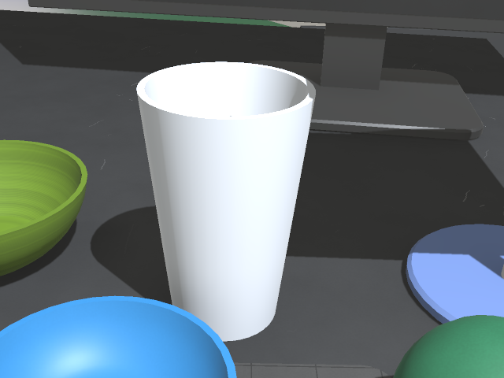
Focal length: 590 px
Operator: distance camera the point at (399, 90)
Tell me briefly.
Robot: Around 56.2 centimetres.
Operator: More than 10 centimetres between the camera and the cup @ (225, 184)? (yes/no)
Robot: yes
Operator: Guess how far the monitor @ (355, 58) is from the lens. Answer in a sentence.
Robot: Its depth is about 55.2 centimetres.
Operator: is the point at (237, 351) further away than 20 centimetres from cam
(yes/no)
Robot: yes
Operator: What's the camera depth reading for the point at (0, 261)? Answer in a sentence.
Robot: It's about 27.6 centimetres away.
